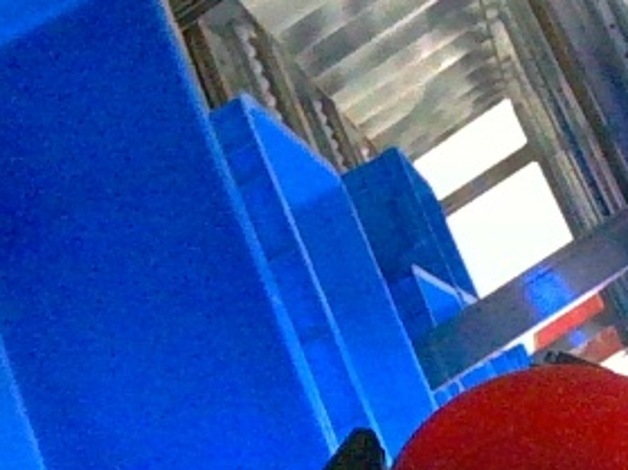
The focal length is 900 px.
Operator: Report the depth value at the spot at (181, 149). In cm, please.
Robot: Roughly 54.9 cm.
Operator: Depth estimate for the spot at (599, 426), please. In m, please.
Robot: Depth: 0.074 m.
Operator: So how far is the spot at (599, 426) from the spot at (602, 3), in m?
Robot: Best guess: 0.921 m.
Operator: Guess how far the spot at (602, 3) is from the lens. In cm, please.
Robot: That's 91.3 cm.
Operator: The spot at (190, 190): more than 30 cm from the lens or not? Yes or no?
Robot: Yes
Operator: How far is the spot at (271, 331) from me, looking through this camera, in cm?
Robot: The spot at (271, 331) sits about 51.7 cm away.
